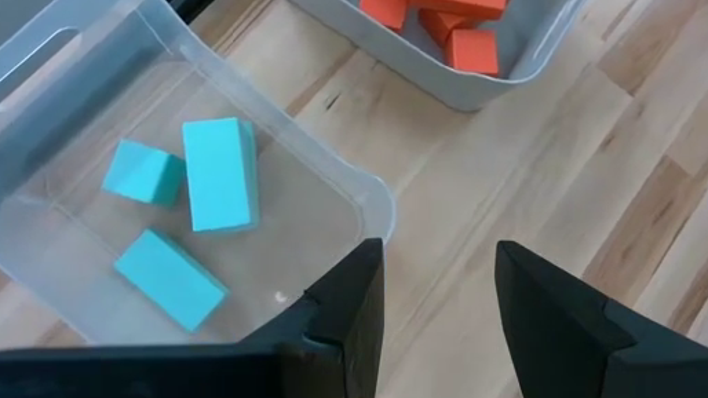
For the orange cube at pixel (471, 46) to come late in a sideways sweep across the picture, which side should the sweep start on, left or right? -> left
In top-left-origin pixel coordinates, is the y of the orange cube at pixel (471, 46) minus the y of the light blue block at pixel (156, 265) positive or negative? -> negative
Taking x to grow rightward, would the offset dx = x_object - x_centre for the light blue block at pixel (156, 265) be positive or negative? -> negative
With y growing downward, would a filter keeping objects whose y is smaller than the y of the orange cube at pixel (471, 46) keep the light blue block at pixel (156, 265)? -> no
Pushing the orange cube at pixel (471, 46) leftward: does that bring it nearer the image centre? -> yes
